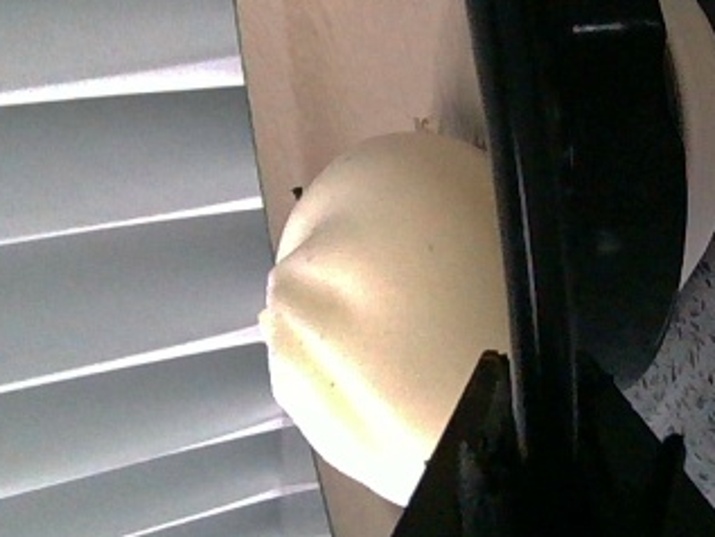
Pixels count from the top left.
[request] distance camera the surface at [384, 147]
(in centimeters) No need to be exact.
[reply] 14 cm.
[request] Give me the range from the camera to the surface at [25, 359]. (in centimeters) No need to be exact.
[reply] The camera is 69 cm from the surface at [25, 359].
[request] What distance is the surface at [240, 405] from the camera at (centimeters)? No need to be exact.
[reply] Approximately 84 cm.
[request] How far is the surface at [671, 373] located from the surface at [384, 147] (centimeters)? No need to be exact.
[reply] Best guess: 8 cm.
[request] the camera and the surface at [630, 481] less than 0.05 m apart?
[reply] no
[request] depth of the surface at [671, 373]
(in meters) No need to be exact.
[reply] The depth is 0.17 m.
